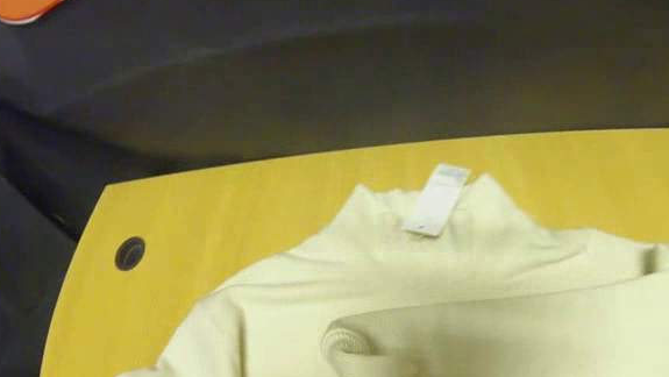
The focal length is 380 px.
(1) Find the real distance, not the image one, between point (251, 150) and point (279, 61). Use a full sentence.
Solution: The distance from point (251, 150) to point (279, 61) is 16.9cm.
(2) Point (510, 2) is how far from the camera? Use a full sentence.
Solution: The range from the camera to point (510, 2) is 28.5cm.
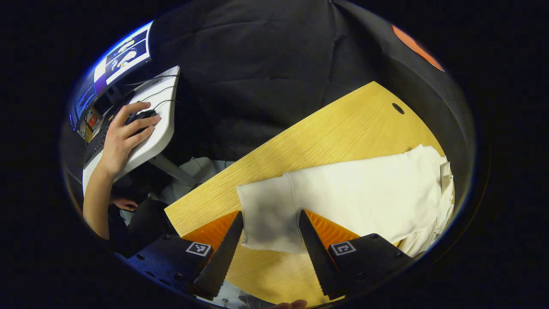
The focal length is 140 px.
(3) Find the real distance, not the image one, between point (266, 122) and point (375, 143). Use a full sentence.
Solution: The distance from point (266, 122) to point (375, 143) is 64.0cm.
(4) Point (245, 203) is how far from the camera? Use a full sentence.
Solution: The range from the camera to point (245, 203) is 15.0cm.
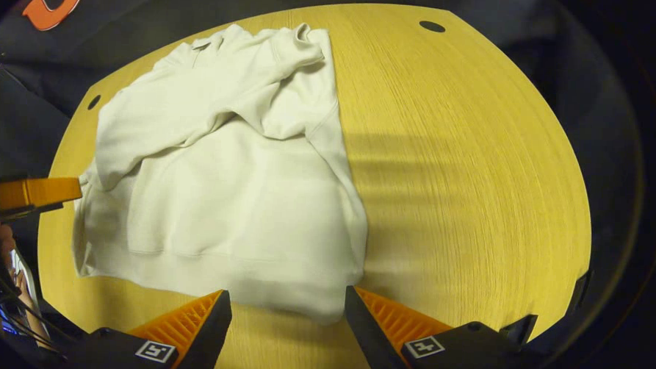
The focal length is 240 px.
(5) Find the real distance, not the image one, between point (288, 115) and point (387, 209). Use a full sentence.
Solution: The distance from point (288, 115) to point (387, 209) is 15.5cm.
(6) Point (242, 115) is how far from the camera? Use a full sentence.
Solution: The range from the camera to point (242, 115) is 22.9cm.
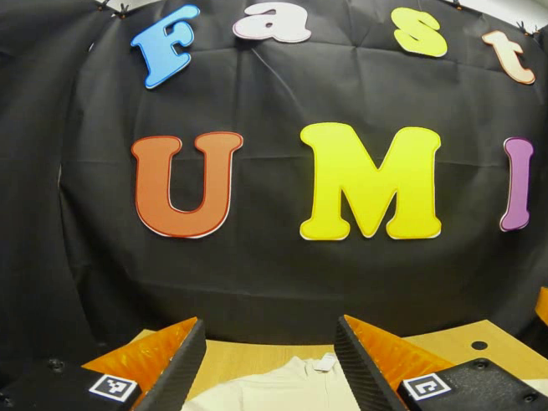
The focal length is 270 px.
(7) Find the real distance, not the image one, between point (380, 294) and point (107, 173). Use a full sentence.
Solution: The distance from point (380, 294) to point (107, 173) is 79.8cm.
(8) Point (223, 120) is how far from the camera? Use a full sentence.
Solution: The range from the camera to point (223, 120) is 62.4cm.
